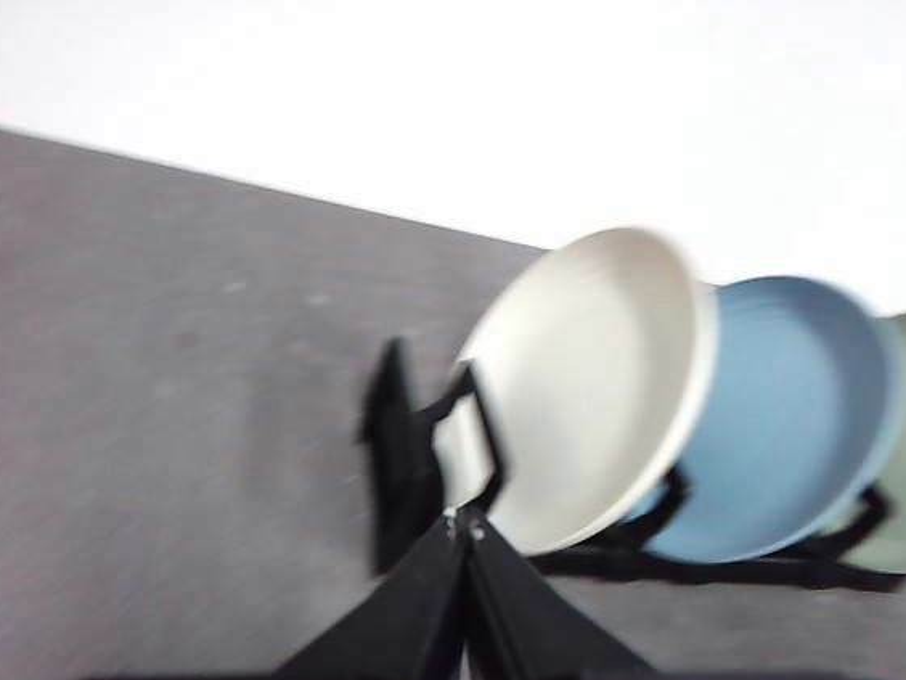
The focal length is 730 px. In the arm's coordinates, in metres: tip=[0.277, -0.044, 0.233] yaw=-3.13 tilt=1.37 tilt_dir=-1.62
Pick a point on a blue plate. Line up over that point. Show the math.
Blue plate: pixel (792, 434)
Spot straight below the gripper: below the image
Error right in the image ≈ 0.244 m
Error up in the image ≈ 0.265 m
Image right, in the arm's axes = (cos(yaw), sin(yaw)) = (cos(-3.13), sin(-3.13)) = (-1.000, -0.012)
Image up, in the arm's axes = (-sin(yaw), cos(yaw)) = (0.012, -1.000)
Move = error right · image right + error up · image up = 0.244 · (-1.000, -0.012) + 0.265 · (0.012, -1.000) = (-0.241, -0.268) m
Target = tip + move = (0.277, -0.044) + (-0.241, -0.268) = (0.036, -0.312) m
Length of the move = √((-0.241)² + (-0.268)²) = 0.360 m
Lined up before the move (within 0.02 m)? 0.360 ≥ 0.02, so no
